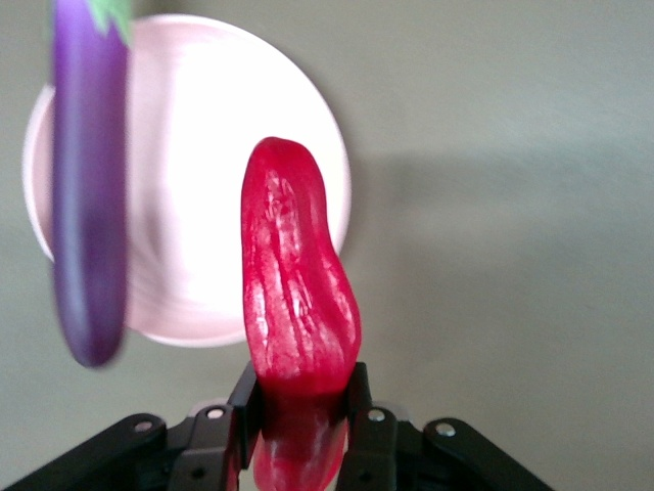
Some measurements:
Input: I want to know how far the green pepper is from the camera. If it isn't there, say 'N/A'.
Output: N/A
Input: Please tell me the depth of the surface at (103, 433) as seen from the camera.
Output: 0.106 metres
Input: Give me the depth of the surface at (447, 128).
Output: 0.259 metres
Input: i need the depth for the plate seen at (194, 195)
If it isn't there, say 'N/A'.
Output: 0.263 metres
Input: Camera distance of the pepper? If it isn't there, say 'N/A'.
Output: 0.121 metres
